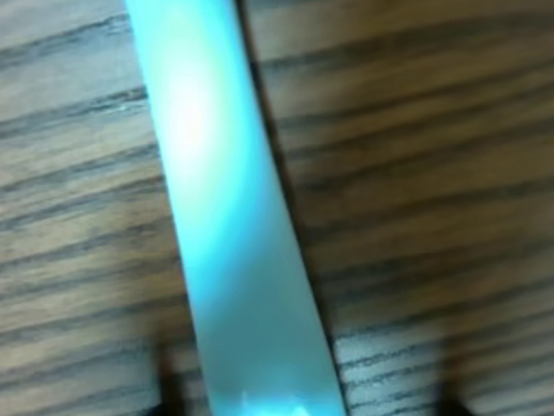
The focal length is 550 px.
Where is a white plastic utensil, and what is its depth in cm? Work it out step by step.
Pixel: (265, 360)
Opposite edges: (177, 231), (284, 204)
Size in the image = √((284 - 177)² + (231 - 204)²) = 110 px
True size ≈ 1.5 cm
Depth = focal length × true size / size in the image = 550 × 1.5 / 110 = 7.5 cm
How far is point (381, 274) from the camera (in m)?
0.082
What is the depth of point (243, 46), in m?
0.068
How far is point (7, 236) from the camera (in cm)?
7.9
